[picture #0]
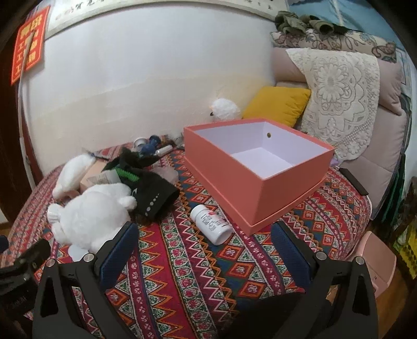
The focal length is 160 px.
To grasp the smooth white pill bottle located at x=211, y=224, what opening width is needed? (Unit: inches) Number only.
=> 1.8
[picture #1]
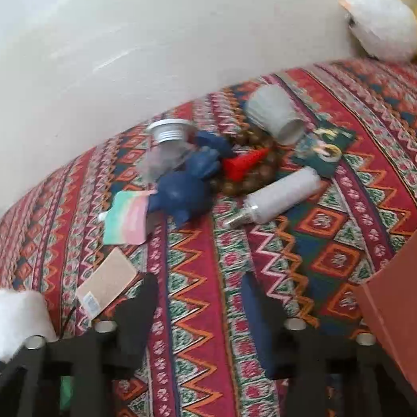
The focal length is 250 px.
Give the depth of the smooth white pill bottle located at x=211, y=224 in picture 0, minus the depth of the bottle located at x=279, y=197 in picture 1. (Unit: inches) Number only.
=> 2.3
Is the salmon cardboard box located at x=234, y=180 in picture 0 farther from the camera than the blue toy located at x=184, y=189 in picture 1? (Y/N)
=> Y
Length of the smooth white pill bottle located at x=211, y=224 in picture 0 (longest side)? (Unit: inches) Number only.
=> 3.6
